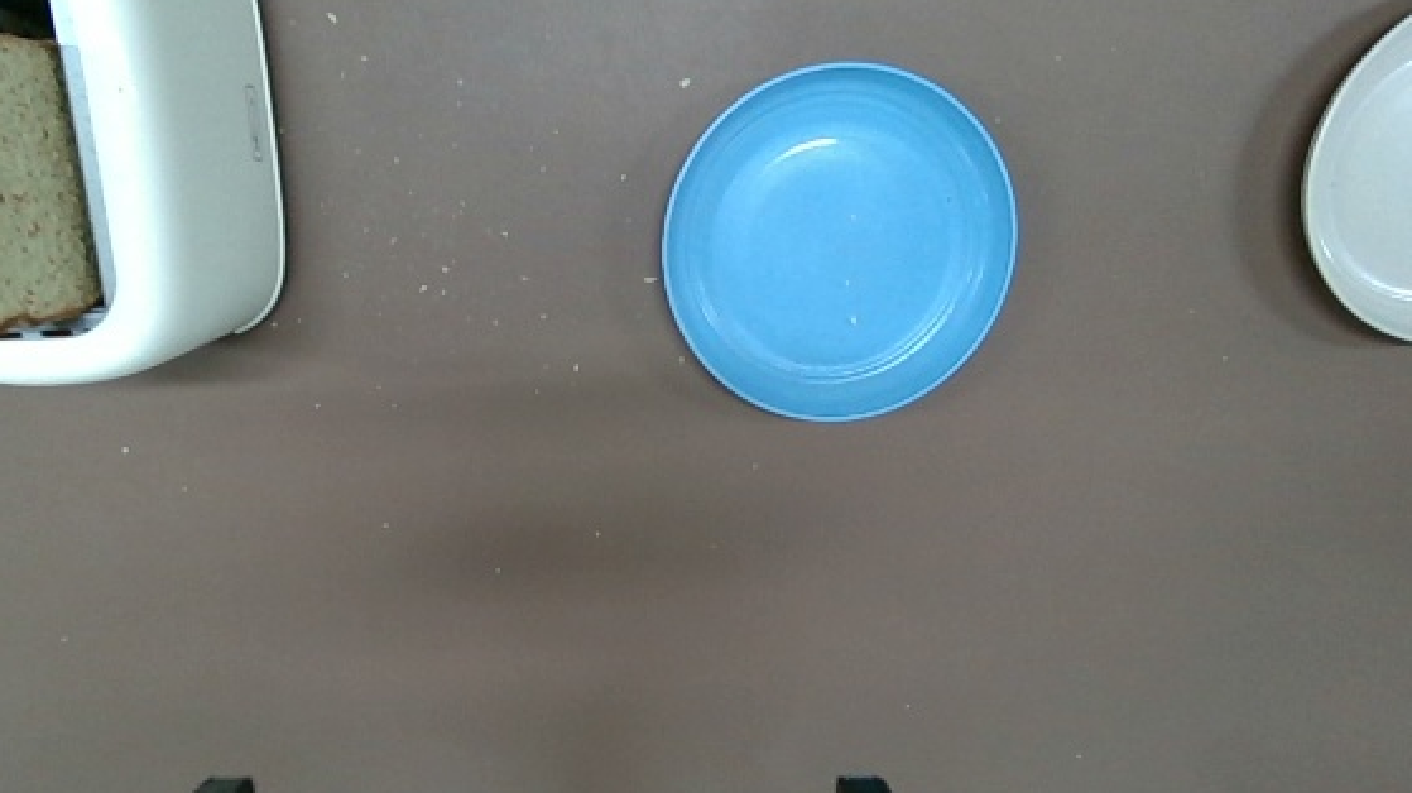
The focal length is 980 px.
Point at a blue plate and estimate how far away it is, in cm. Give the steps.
Pixel: (842, 233)
Edges: (839, 64), (839, 420)
Apparent size = 420 - 64 = 356 px
Real size ≈ 19.9 cm
Depth = focal length · real size / apparent size = 980 · 19.9 / 356 = 54.8 cm
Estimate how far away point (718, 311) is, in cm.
56.7
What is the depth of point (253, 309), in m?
0.535
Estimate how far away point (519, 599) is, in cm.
63.0
